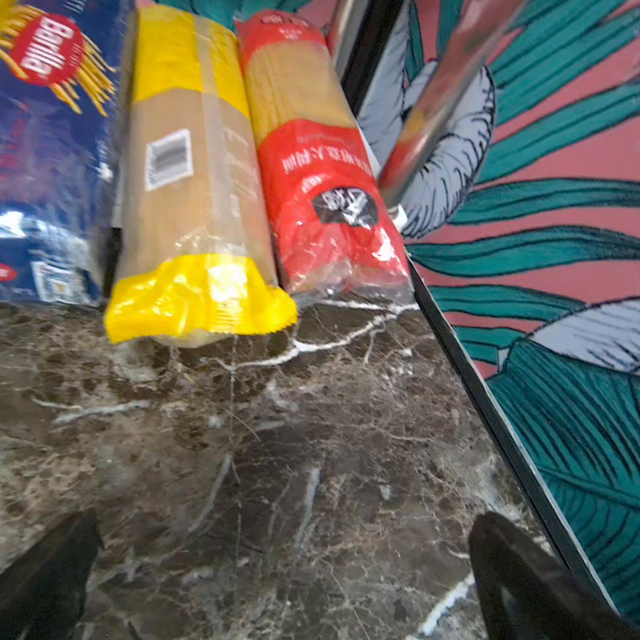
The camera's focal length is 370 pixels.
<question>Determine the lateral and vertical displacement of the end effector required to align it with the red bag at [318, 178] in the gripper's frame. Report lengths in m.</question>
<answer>right by 0.023 metres; up by 0.060 metres</answer>
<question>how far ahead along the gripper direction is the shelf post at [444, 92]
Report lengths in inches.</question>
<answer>7.1 inches</answer>
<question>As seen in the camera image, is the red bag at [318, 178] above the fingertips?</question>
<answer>yes</answer>
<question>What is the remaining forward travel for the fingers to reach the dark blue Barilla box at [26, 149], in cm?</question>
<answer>11.1 centimetres</answer>
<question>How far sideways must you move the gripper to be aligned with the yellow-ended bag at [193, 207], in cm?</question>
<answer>left by 3.8 centimetres</answer>
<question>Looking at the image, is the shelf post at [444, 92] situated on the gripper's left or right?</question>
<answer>right</answer>
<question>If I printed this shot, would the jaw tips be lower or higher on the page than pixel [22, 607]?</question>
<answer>higher</answer>
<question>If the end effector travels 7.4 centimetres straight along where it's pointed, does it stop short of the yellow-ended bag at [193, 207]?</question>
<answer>yes</answer>
